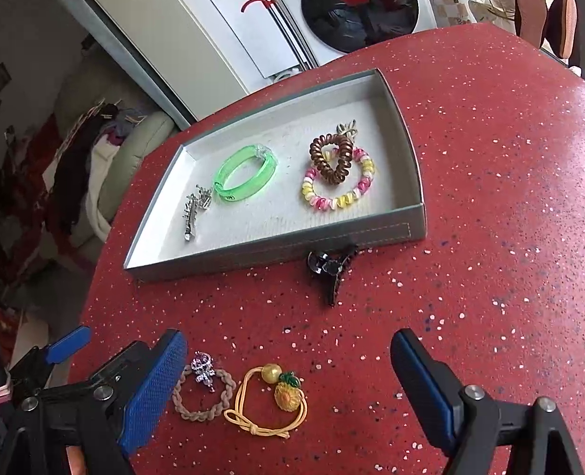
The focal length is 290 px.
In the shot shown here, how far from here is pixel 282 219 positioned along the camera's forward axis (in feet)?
0.81

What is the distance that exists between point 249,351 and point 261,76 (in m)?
1.34

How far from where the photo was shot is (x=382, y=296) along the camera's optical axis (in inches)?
6.87

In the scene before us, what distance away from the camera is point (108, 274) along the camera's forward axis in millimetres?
367

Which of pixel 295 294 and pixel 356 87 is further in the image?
pixel 356 87

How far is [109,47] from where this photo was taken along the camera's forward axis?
79.0 centimetres

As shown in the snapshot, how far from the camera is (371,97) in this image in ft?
0.98

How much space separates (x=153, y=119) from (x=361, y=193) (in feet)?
3.76

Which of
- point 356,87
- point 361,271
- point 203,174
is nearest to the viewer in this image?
point 361,271

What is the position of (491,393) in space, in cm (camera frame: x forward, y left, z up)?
(11.0, -10.7, -8.1)

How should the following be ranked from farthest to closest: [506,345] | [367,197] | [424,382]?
[367,197], [506,345], [424,382]

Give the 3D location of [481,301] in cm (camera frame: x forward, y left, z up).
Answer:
(14.2, -11.2, -3.6)

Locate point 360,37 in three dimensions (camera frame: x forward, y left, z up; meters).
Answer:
(1.013, -0.296, 0.872)

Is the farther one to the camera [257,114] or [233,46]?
[233,46]

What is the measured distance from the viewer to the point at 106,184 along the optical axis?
93.7 centimetres

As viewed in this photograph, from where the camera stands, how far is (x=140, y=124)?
1031 millimetres

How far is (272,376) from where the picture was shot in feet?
0.54

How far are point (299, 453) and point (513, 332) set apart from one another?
0.473 ft

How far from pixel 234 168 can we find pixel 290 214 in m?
0.12

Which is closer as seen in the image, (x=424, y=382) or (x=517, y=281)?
(x=424, y=382)

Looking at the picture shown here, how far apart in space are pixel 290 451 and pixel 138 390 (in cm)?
12.0

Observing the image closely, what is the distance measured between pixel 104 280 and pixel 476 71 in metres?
0.58

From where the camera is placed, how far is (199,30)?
78.5 centimetres
